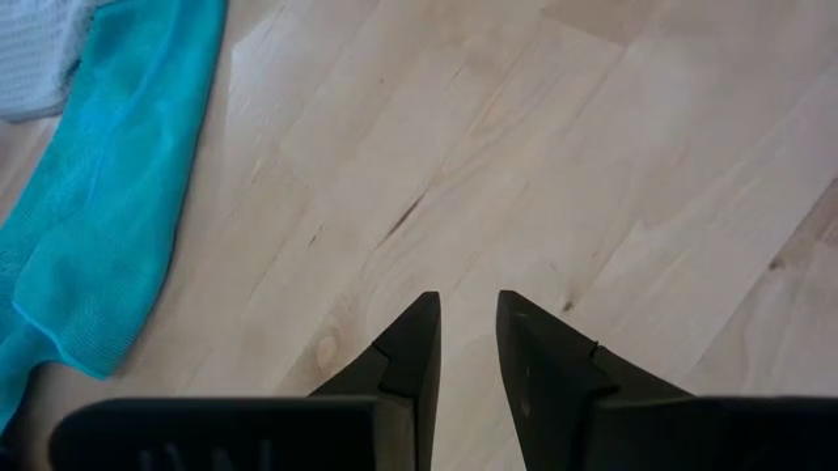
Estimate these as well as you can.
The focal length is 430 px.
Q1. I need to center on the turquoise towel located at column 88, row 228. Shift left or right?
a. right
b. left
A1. b

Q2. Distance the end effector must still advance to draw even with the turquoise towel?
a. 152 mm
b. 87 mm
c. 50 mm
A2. a

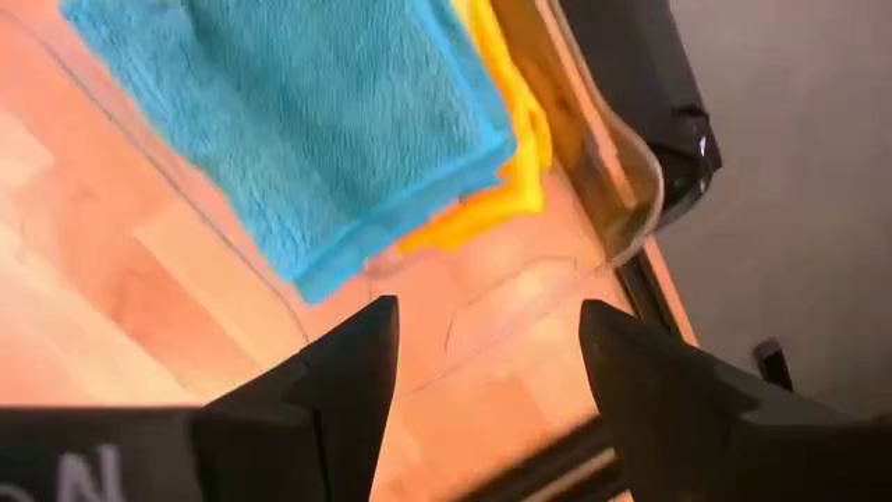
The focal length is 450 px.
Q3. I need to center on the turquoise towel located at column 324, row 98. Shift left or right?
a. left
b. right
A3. a

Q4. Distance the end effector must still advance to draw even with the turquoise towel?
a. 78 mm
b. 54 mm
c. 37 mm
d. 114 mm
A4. d

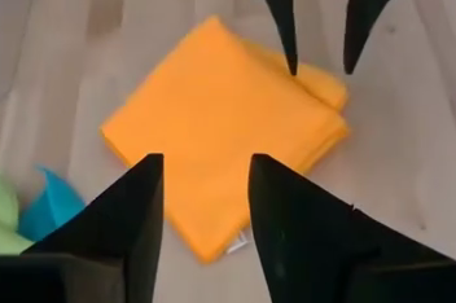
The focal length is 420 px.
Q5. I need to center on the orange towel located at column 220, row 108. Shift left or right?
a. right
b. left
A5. a

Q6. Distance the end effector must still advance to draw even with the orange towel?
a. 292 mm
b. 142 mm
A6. a

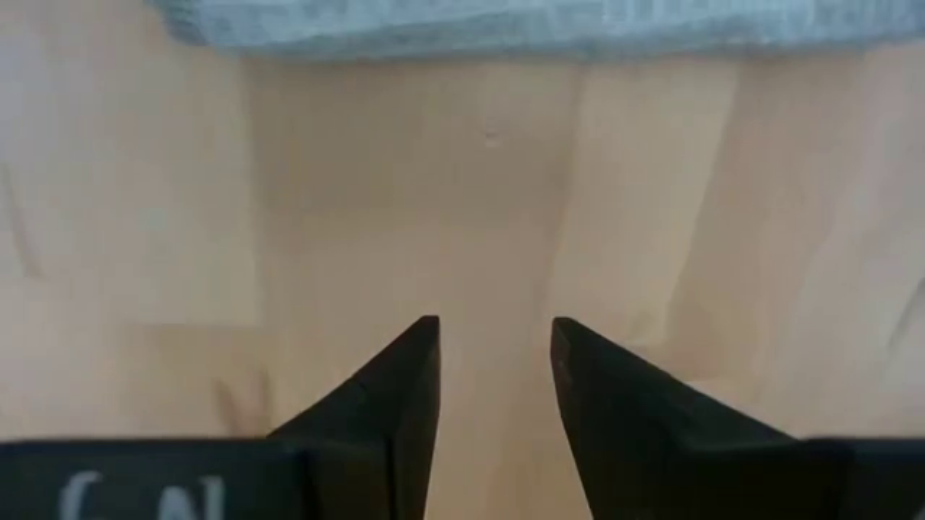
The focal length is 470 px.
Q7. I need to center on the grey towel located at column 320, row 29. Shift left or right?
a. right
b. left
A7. b

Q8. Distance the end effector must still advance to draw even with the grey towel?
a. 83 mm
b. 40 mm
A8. b

